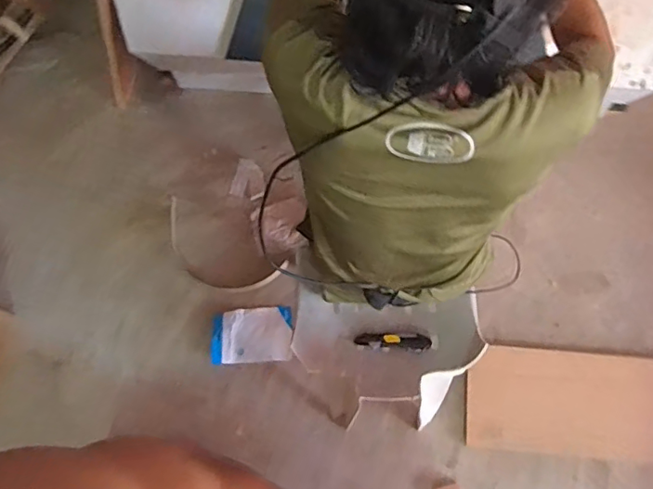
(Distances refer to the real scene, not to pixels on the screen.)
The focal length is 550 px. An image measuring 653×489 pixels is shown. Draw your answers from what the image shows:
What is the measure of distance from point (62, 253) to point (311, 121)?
135.8cm

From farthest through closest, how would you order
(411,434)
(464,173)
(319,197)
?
(411,434) → (319,197) → (464,173)

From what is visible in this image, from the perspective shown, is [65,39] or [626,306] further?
[65,39]

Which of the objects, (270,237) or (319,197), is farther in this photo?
(270,237)

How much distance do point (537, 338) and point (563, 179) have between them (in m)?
0.468

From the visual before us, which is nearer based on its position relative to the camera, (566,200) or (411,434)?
(411,434)

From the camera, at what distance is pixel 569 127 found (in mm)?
644

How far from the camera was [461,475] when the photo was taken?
4.617ft

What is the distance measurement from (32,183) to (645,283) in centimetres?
188.5

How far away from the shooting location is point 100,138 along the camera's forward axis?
1.795 m

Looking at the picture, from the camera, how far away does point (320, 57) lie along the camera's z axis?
587 mm

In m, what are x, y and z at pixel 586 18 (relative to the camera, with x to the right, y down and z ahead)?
(0.402, -0.349, 0.816)

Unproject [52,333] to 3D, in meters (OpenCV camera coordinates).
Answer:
(-0.796, 0.260, 1.648)

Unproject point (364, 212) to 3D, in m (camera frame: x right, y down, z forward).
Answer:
(0.055, -0.046, 0.766)

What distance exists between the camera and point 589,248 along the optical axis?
155.3 cm

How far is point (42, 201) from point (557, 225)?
1.583m

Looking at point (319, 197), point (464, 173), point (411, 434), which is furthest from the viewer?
point (411, 434)

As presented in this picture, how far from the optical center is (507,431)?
1.415 m

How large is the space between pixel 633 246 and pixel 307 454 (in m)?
1.083

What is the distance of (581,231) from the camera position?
1557mm

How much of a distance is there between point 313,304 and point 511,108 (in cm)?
66.4

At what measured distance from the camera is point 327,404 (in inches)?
54.77

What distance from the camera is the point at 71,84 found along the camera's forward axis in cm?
184.5
